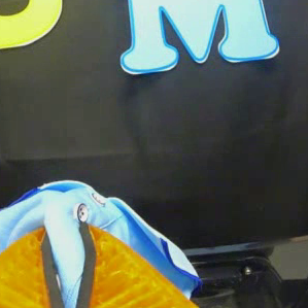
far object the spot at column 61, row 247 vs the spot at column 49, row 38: spot at column 49, row 38
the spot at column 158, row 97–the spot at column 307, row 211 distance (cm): 55.2
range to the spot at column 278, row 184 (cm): 79.2
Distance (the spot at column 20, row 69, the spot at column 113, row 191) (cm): 37.4
